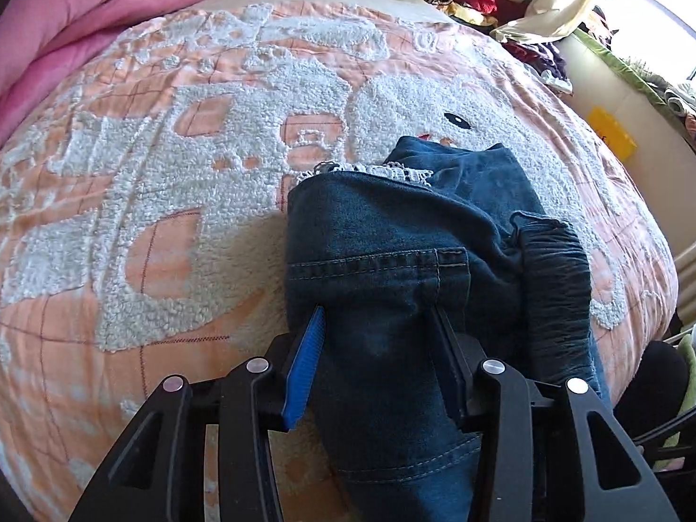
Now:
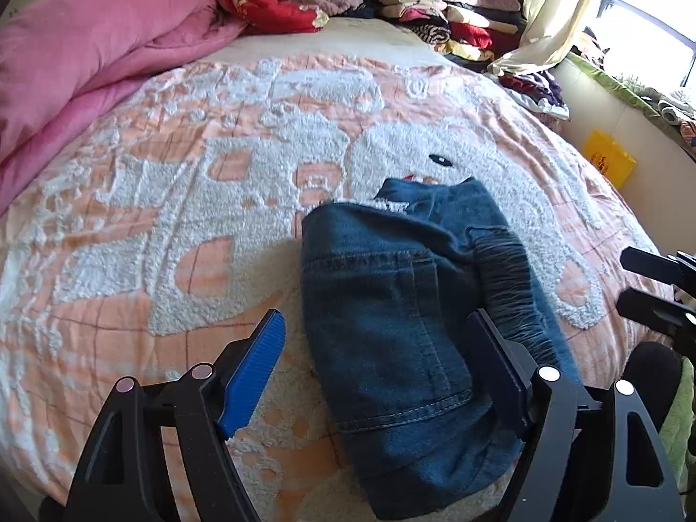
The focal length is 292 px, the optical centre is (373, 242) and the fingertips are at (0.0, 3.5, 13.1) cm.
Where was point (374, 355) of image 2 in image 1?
[389, 383]
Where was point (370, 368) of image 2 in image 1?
[383, 401]
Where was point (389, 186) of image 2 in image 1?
[404, 146]
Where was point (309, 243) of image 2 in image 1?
[301, 227]
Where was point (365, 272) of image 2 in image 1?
[373, 284]
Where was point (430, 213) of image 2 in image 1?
[458, 184]
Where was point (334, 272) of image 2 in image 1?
[332, 281]
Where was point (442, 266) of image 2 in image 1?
[479, 275]
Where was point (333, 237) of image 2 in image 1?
[333, 226]
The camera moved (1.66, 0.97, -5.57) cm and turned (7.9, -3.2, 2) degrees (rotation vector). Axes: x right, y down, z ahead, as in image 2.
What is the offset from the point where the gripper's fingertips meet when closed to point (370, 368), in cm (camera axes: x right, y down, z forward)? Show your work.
Same point in image 1: (383, 401)
Lens distortion: too large to triangulate
Depth by eye ~ 13.7 cm
Right of the camera ~ -0.1 cm
Down from the camera ~ 6.4 cm
From the fingertips = (right, down, depth) - fingertips = (-0.1, 6.4, 13.7) - (0.0, 3.5, 13.1) = (-0.1, 2.9, 0.6) cm
Would the fingertips close on that exact spot? no
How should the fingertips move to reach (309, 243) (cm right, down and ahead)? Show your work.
Same point in image 1: (301, 227)
Lens distortion: small
Without the rotation = (301, 227) rotated by (-7.9, 3.2, -2) degrees = (318, 269)
Parallax in y = 269 - 243 = 26 px
Pixels from centre = 269 - 242 = 27 px
Depth = (focal length * move down - pixels from centre * move ahead) / parallax = (292 * 0.97 - 27 * (-5.57)) / 26 = (283.24 - (-150.39)) / 26 = 433.63 / 26 = 16.7 cm
Right of the camera = (x - centre x) * depth / focal length = (309 - 373) * 16.7 / 292 = -3.7 cm
Down from the camera = (y - centre y) * depth / focal length = (243 - 242) * 16.7 / 292 = 0.1 cm
From the fingertips = (right, down, depth) - fingertips = (-3.7, 0.1, 16.7) - (0.0, 3.5, 13.1) = (-3.7, -3.4, 3.6) cm
Would the fingertips close on that exact spot? no
